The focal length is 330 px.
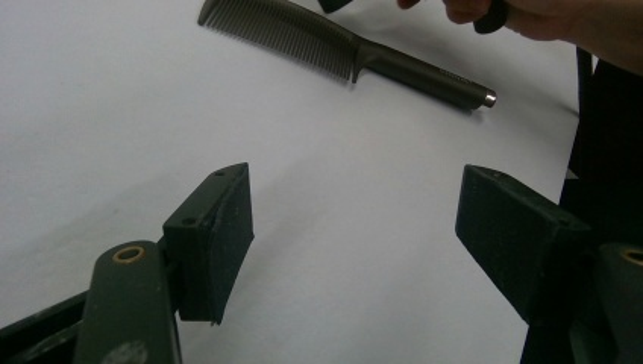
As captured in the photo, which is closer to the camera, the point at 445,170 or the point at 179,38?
the point at 179,38

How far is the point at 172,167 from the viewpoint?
149mm

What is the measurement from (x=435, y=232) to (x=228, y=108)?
0.448ft

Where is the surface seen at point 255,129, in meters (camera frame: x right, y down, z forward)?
(-0.036, -0.028, 0.177)

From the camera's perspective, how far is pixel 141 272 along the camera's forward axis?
0.197 ft

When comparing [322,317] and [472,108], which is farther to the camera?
[472,108]

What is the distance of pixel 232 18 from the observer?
21.1 centimetres

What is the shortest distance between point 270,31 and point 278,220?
0.134 metres

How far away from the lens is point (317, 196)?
0.172 m

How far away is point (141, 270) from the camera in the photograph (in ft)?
0.198

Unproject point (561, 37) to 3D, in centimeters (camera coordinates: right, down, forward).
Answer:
(18.6, -11.2, 25.3)

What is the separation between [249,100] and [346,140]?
6.1cm

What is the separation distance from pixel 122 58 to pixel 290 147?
0.097 metres

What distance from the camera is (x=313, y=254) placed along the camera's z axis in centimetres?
15.5

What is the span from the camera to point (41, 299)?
0.110 meters

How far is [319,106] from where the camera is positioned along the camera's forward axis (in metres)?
0.204

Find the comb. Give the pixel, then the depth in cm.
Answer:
[341, 49], 23.1 cm

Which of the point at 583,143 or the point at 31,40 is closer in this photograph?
the point at 31,40
